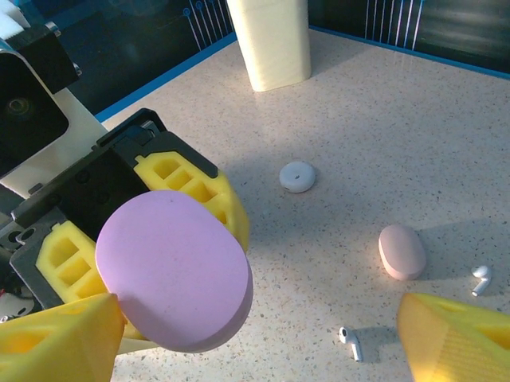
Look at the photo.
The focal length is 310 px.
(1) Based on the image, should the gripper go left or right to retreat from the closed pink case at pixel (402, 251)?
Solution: Left
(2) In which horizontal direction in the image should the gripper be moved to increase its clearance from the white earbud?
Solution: Left
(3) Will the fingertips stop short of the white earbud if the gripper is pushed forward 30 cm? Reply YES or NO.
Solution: NO
